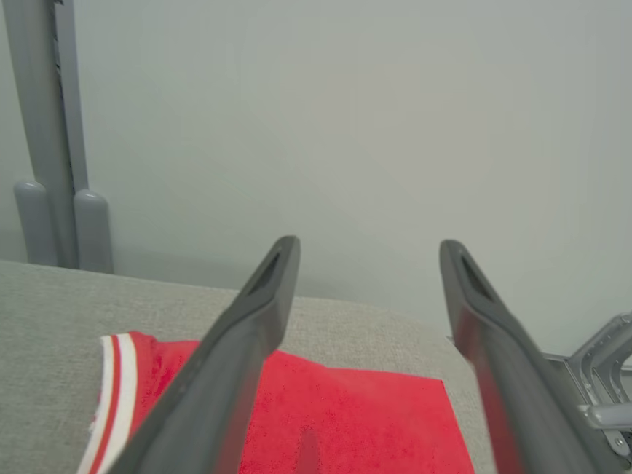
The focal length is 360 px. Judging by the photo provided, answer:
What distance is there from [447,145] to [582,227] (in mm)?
312

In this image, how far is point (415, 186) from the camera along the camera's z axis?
19.92 inches

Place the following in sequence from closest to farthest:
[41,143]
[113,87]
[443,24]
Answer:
[443,24] → [113,87] → [41,143]

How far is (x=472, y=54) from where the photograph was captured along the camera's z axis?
0.39 m

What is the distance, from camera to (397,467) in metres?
0.20

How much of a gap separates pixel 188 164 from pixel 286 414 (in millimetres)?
371

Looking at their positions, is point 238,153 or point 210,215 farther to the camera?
point 210,215

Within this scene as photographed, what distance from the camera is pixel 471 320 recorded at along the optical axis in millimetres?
78

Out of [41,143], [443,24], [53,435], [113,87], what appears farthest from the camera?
[41,143]

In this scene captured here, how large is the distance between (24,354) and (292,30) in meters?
0.36

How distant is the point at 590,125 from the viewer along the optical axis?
0.44 metres

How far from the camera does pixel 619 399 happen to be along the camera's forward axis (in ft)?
2.20

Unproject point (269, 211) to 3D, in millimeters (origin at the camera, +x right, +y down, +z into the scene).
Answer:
(-65, -38, 531)

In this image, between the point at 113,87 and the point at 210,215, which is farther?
the point at 210,215

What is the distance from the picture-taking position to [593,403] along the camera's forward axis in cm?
66.1

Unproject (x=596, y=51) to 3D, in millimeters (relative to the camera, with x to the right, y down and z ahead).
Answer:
(345, -231, 380)

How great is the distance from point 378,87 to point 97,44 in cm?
30.7

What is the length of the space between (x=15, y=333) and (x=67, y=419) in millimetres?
71

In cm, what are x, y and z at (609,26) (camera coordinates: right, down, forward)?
(34.8, -25.4, 36.2)

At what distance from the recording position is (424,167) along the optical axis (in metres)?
0.49

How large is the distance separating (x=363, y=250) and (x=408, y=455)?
39.0 centimetres

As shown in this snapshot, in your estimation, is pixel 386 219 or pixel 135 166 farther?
pixel 386 219

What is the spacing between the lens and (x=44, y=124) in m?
0.46
